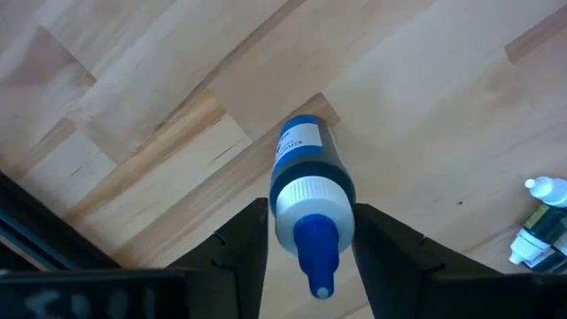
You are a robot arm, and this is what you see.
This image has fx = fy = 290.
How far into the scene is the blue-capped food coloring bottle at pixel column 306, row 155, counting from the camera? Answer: around 10.9 centimeters
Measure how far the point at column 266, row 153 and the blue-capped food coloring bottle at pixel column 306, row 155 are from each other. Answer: around 8.3 centimeters
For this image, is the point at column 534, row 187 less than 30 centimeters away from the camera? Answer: yes
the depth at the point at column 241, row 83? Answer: around 17.4 centimeters
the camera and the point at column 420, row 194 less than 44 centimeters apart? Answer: yes
